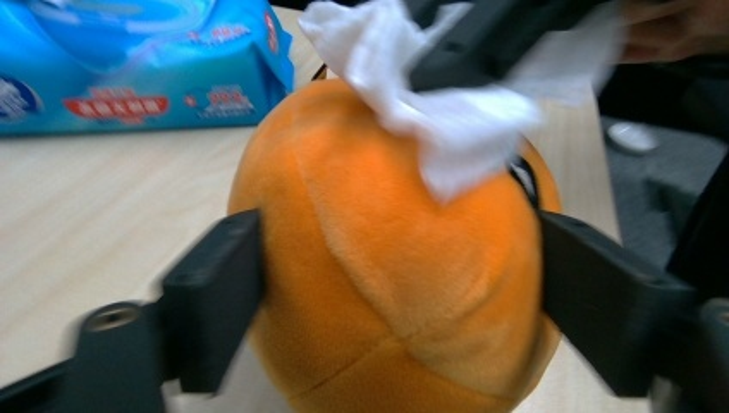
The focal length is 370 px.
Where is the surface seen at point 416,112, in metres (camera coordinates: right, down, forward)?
(0.012, -0.021, 0.082)

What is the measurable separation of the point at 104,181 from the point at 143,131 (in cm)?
5.2

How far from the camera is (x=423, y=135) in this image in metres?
0.08

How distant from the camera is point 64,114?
0.24m

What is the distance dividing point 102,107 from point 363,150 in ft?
0.76

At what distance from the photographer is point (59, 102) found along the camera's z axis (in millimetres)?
231

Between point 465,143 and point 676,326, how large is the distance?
0.162 feet

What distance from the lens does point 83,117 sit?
0.791ft

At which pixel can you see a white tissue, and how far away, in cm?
(439, 110), 8.4 cm

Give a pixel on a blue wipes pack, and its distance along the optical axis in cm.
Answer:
[147,69], 22.8 cm

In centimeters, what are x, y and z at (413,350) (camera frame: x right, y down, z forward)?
(0.9, 2.7, 7.1)

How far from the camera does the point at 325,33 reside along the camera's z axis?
8.2cm

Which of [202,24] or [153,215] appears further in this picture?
[202,24]

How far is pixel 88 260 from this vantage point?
18.6cm

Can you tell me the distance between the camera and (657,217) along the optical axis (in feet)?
4.02

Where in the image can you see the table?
[95, 198]

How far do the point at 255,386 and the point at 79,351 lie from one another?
0.11 metres

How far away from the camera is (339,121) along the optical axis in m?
0.09

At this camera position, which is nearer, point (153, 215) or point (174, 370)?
point (174, 370)
